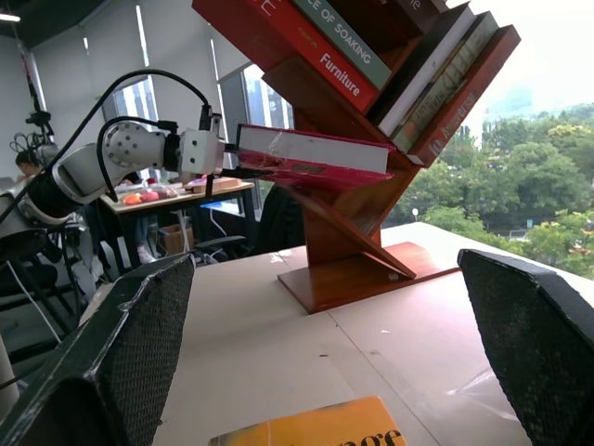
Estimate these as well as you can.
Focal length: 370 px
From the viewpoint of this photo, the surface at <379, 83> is 45 cm away.
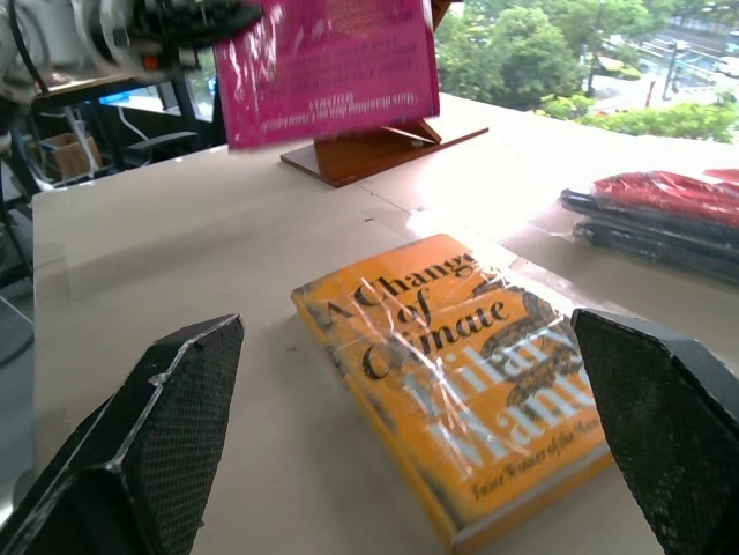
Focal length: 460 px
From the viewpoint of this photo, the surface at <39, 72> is 36 cm away.
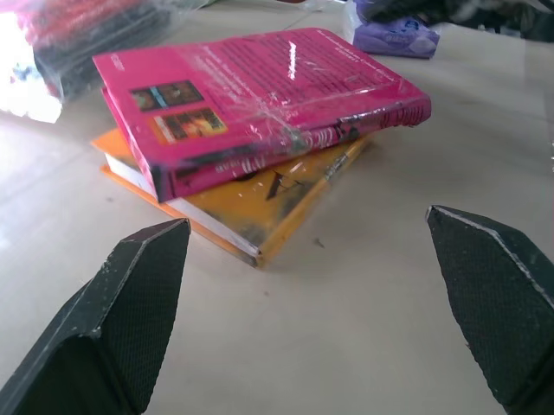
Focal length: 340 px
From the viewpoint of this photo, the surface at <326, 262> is 20 cm away.
